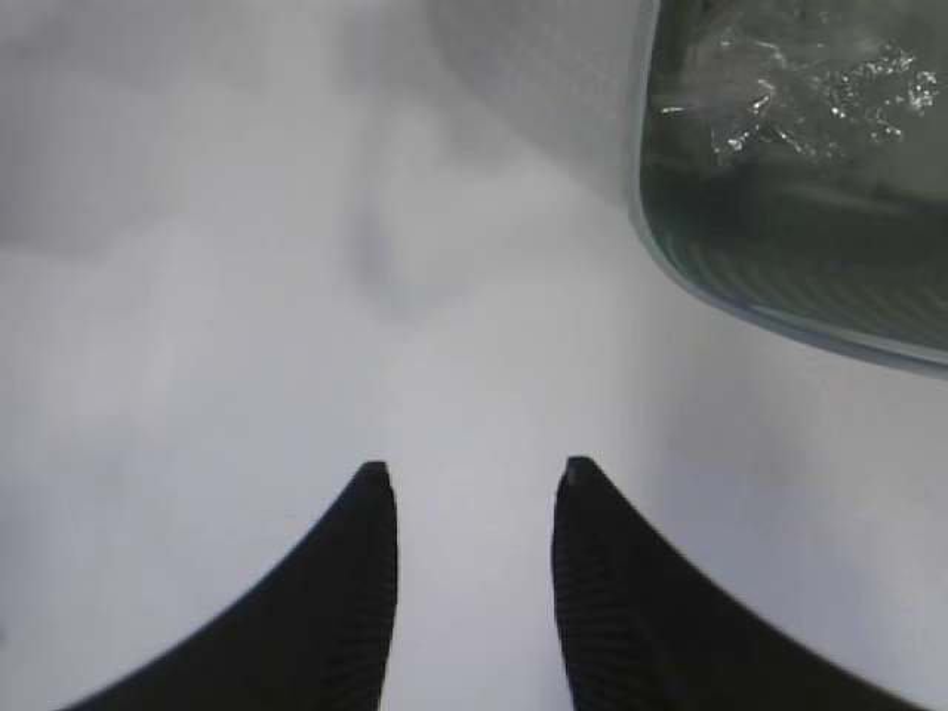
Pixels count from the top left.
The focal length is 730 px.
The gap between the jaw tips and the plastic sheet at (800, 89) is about 18cm.
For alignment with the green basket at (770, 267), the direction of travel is right.
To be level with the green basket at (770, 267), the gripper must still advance 14cm.
